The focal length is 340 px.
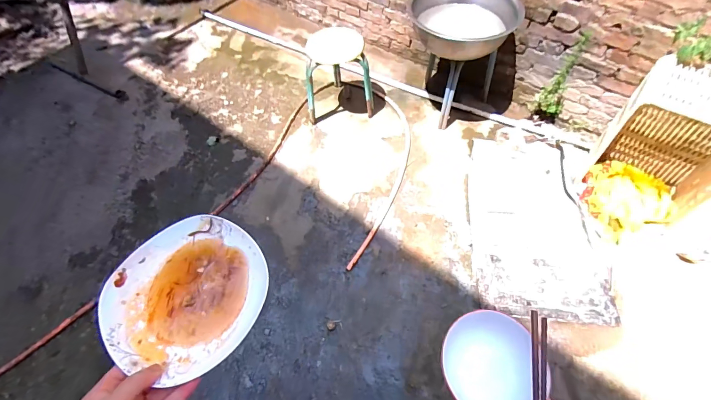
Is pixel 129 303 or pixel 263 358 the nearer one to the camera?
pixel 129 303

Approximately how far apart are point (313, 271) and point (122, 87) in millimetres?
1704

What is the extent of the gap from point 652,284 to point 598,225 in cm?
29.3

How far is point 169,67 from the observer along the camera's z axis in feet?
7.038

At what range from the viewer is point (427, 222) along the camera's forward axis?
153.1 centimetres

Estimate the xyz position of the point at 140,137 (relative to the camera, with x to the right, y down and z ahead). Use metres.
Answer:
(-1.189, -0.348, 1.869)

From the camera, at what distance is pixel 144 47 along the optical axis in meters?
2.267

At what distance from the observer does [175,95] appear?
80.03 inches

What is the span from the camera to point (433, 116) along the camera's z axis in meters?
1.835

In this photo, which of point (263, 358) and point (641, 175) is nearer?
point (263, 358)

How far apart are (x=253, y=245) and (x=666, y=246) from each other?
1.678 m

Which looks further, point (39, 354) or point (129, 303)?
point (39, 354)

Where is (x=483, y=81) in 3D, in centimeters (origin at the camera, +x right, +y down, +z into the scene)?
(67.3, -62.4, 177.3)

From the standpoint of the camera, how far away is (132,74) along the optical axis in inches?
83.22

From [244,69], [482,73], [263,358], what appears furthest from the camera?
[244,69]

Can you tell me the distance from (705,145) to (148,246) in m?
1.859

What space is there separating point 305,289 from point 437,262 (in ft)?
1.843

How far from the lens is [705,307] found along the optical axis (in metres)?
1.277

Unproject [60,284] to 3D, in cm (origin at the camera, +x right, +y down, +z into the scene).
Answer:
(-126.8, 36.1, 145.3)

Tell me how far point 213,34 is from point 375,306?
2.109m

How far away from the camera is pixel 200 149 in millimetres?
1808

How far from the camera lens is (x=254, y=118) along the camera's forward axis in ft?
6.336

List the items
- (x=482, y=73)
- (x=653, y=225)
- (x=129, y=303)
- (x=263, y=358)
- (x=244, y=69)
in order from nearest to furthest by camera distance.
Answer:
(x=129, y=303) < (x=263, y=358) < (x=653, y=225) < (x=482, y=73) < (x=244, y=69)
